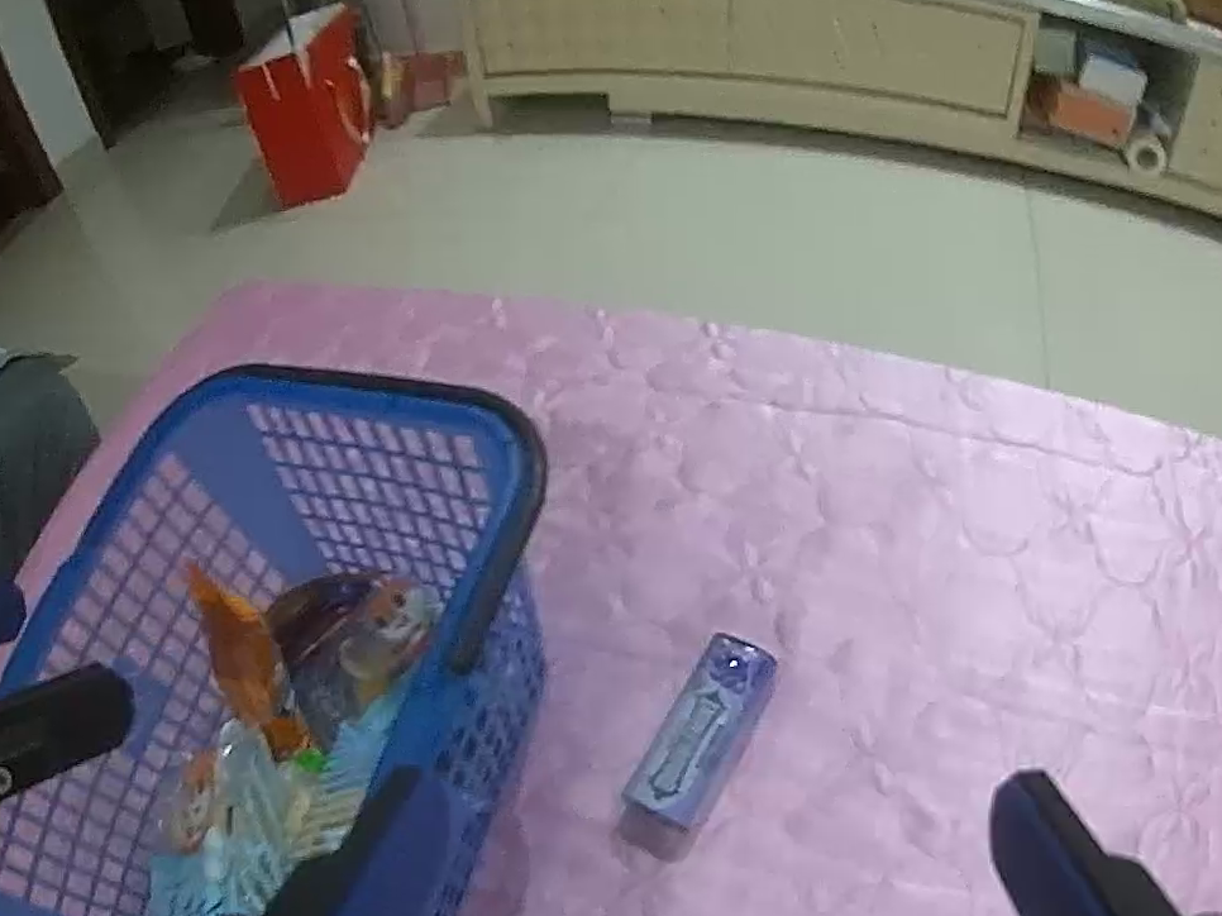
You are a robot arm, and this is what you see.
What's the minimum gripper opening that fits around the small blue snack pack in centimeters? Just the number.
3.2
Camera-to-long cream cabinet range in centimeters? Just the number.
114.6
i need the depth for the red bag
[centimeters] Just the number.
116.7
